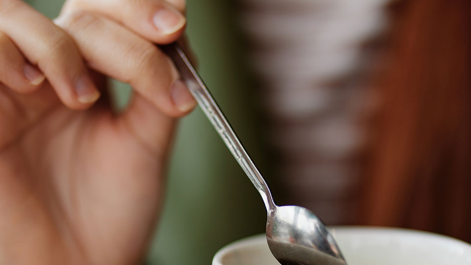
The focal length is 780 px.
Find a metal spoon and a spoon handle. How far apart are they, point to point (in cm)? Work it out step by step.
Metal spoon: pixel (282, 221), depth ≈ 25.9 cm
Spoon handle: pixel (218, 119), depth ≈ 27.7 cm
Gap in the image plane ≈ 4.2 cm
Depth gap = 27.7 - 25.9 = 1.8 cm
Straight-line distance = √(gap in the image plane² + depth gap²) = √(4.2² + 1.8²) = 4.6 cm
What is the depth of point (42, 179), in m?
0.345
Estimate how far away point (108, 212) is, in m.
0.366
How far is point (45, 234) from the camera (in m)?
0.340
